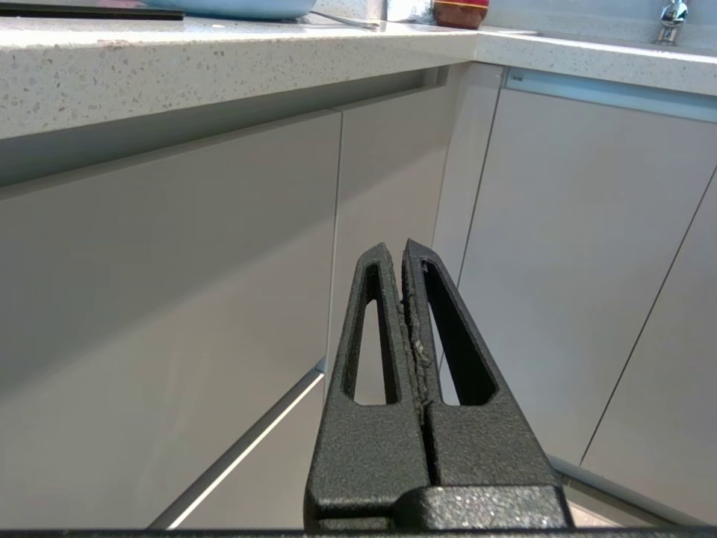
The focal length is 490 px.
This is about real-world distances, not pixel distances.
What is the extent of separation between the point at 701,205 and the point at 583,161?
170 mm

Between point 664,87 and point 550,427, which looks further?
point 550,427

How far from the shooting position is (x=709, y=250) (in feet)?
2.294

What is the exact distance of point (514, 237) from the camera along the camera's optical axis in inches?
32.76

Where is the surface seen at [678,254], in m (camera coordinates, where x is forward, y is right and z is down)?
(0.720, 0.477, -0.022)

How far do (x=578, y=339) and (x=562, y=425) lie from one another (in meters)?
0.203

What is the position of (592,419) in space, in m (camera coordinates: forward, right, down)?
(0.906, 0.440, 0.283)

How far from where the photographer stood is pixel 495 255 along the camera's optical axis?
86.1 cm

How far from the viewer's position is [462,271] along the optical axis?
90.6 centimetres

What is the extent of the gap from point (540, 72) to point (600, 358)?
0.492 metres

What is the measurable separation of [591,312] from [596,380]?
0.140 meters

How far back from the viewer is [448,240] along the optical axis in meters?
0.893

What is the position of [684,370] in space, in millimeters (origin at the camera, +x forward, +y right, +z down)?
(786, 532, 167)

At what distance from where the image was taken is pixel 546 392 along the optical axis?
932 millimetres

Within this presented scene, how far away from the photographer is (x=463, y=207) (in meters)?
0.853

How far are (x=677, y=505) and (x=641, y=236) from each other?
53.4 centimetres

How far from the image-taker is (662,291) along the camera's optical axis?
753 millimetres

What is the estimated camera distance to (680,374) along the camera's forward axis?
79.1 centimetres

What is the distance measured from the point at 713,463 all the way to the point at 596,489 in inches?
9.78
